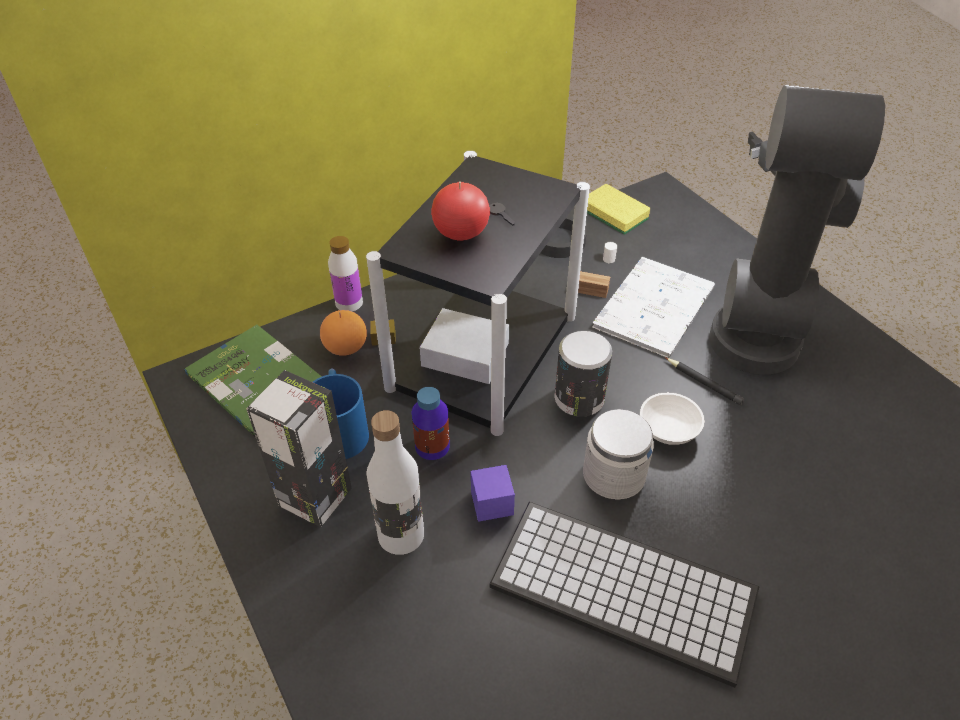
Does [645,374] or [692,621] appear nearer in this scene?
[692,621]

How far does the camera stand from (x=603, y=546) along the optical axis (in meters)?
1.019

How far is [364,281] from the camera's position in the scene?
186.0 centimetres

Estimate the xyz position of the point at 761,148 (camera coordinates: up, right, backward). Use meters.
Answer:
(0.386, 0.514, -1.477)

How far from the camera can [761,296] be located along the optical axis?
1.166 m

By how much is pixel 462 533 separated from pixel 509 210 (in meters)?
0.437

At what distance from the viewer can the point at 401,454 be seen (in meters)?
0.915

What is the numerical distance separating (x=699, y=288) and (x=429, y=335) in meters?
0.474

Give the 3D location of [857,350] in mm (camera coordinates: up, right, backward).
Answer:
(15, 594, -1273)

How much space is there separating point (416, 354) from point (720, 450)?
1.542 ft

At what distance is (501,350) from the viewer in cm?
103.3

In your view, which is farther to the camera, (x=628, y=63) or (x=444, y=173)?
(x=628, y=63)

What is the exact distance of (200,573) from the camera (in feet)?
5.775

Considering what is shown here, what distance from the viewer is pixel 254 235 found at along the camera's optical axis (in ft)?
5.326

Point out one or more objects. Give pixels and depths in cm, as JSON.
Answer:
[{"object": "bottle", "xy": [344, 275], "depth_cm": 128.4}]

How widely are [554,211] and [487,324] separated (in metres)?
0.218

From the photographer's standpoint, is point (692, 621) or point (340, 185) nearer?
point (692, 621)

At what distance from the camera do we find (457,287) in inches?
39.46
